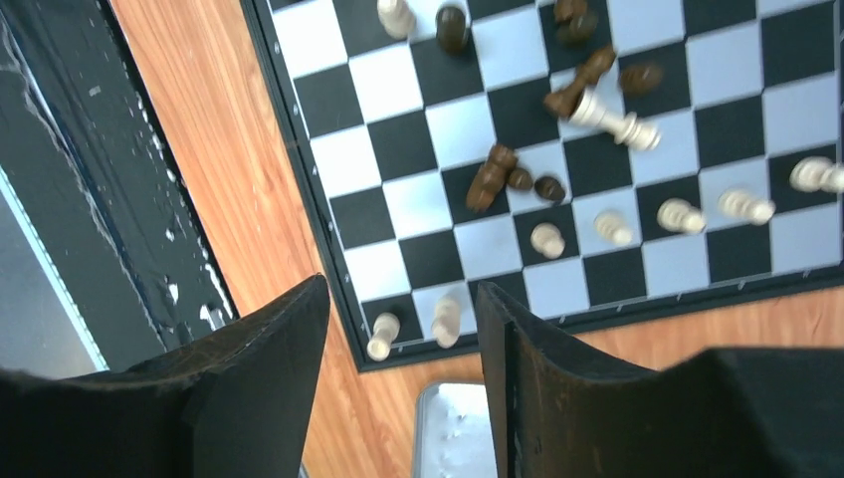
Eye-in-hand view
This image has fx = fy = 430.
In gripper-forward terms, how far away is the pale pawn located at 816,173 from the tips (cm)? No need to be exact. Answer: 9
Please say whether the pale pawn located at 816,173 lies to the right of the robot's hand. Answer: yes
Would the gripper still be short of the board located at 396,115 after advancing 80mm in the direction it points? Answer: yes
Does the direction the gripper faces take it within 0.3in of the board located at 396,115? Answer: no
